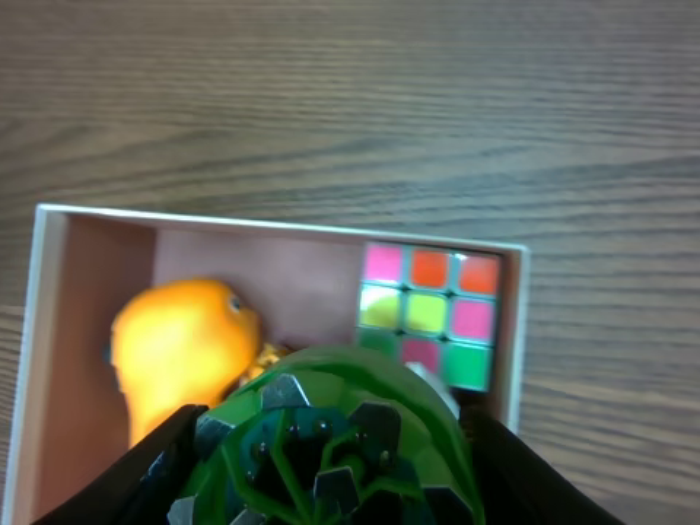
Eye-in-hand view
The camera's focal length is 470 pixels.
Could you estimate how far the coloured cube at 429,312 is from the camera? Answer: I'd say 0.197 meters.
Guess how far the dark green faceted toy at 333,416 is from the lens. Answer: 0.079 meters.
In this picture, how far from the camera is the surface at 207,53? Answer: That's 0.276 meters.
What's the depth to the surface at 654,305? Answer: It's about 0.241 meters away.
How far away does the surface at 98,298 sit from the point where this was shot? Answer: I'd say 0.221 meters.
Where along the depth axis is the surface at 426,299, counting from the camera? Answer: 0.198 meters, roughly.
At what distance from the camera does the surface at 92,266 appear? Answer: It's roughly 0.215 meters from the lens.
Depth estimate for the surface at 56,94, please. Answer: The surface at 56,94 sits about 0.288 meters away.
